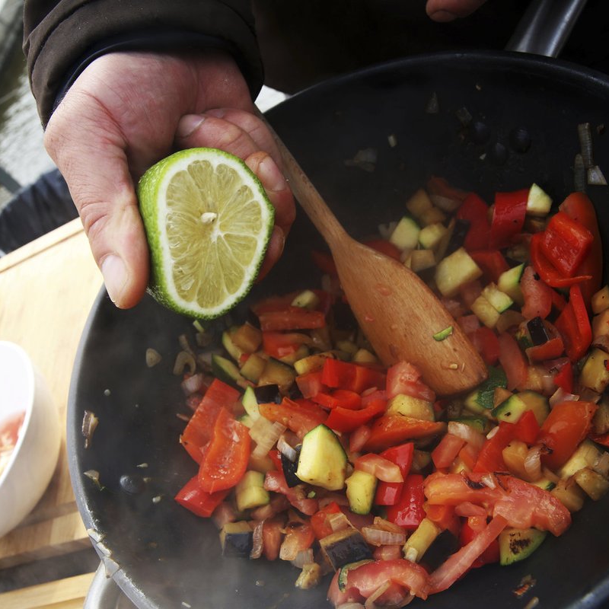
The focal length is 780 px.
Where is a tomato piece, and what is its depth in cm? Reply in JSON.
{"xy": [596, 250], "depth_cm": 36.0}
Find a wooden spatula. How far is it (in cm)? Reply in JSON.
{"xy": [391, 301], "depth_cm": 39.0}
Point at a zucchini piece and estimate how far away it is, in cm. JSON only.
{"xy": [323, 459], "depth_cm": 35.0}
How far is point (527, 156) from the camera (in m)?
0.385
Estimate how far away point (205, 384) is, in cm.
41.0
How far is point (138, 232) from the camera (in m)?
0.316
